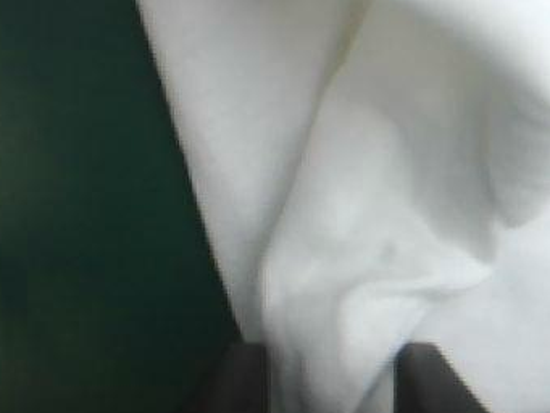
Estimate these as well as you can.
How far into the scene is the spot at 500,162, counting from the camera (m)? 0.13 meters.
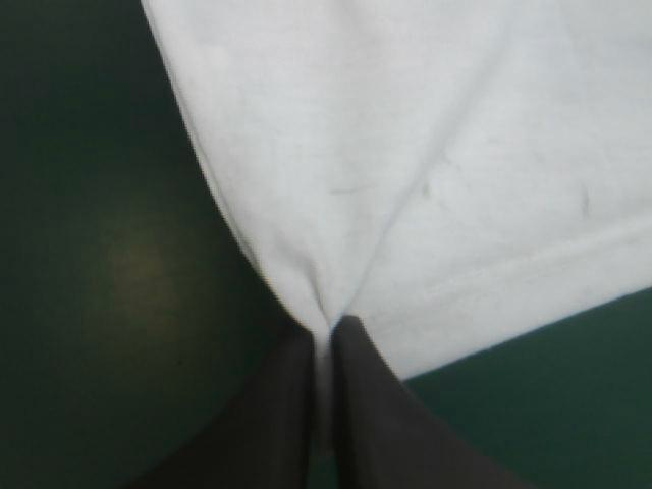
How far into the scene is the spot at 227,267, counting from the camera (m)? 0.17 meters.
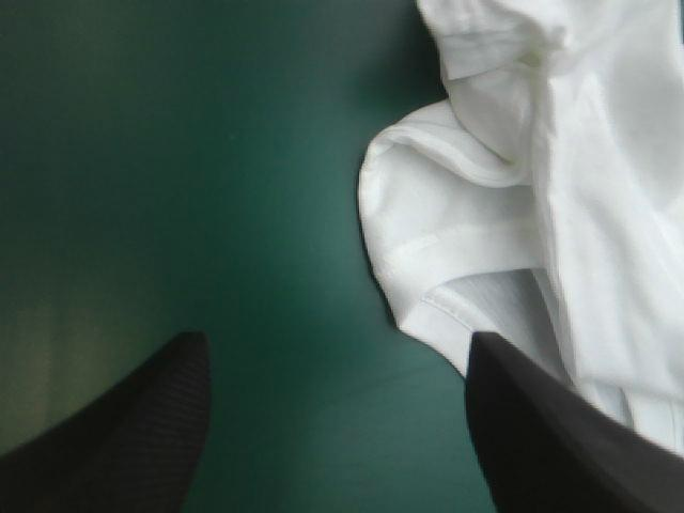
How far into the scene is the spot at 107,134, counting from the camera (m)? 0.25 meters.
